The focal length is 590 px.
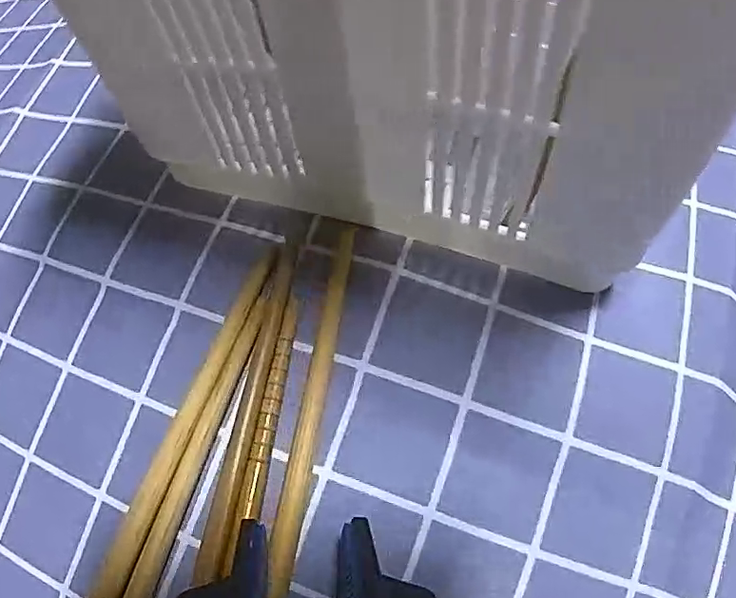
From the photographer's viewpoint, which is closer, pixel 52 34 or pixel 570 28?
pixel 570 28

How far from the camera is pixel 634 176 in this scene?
10.3 centimetres

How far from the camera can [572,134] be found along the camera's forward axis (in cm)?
10.0

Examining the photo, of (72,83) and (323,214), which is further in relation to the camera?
(72,83)

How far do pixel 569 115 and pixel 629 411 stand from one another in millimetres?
78

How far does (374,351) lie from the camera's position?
14.7cm

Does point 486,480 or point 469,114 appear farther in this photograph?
point 486,480

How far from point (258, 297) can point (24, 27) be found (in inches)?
8.25

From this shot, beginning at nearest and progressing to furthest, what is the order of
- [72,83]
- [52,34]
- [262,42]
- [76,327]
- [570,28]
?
[570,28]
[262,42]
[76,327]
[72,83]
[52,34]

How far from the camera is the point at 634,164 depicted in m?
0.100

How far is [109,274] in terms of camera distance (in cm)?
16.2

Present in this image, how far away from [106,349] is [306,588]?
8.5cm

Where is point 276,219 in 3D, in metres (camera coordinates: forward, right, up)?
(0.165, -0.026, 0.023)

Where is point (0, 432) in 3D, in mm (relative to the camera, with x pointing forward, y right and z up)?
(142, -106, -35)

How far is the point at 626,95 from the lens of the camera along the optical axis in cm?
8.7

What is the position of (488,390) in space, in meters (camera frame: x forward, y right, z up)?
(0.141, 0.030, -0.022)

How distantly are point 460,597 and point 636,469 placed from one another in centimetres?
5.4

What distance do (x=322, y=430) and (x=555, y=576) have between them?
0.067m

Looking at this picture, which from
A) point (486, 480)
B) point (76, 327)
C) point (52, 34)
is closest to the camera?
point (486, 480)

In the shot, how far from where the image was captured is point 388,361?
145 mm

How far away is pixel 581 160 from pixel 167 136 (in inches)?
4.04

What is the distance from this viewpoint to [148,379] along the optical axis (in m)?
0.147

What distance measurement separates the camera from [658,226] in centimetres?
11.5
